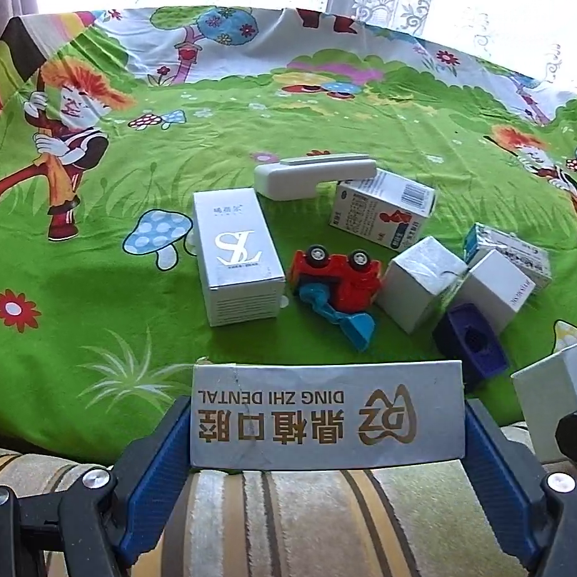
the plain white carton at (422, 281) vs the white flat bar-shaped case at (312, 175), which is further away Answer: white flat bar-shaped case
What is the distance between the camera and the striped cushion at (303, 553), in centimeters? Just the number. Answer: 11.3
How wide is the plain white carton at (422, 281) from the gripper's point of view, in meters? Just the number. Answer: 0.036
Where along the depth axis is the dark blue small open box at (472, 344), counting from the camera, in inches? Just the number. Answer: 8.9
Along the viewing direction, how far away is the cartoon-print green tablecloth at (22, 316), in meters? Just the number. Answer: 0.189
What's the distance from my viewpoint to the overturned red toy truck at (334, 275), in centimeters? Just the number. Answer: 22.4
